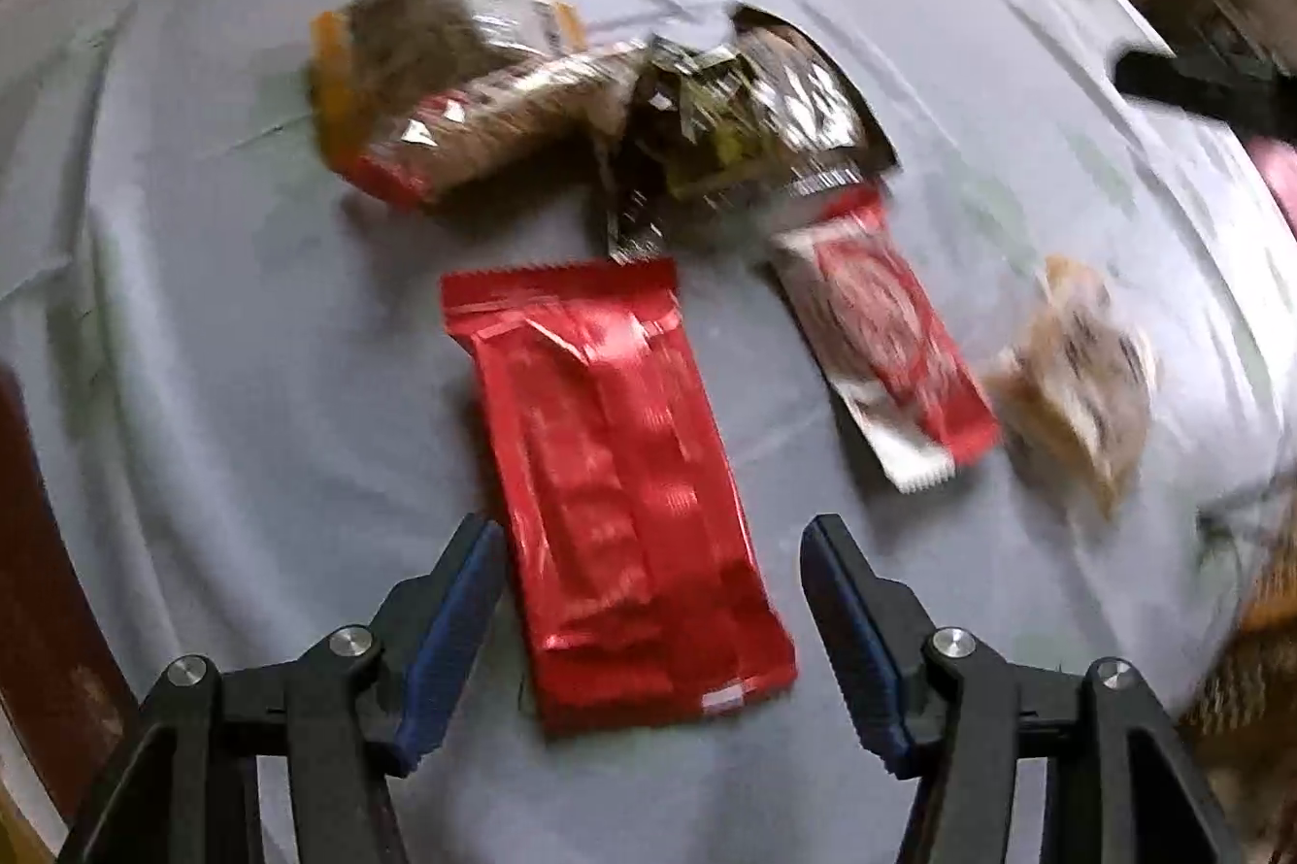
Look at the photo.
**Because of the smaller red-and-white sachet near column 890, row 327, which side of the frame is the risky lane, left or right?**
right

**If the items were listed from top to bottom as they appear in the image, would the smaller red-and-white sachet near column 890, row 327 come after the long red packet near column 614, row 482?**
no

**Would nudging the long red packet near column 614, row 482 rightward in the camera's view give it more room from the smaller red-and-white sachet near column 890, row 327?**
no

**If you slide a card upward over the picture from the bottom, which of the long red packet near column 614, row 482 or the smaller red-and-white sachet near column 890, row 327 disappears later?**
the smaller red-and-white sachet

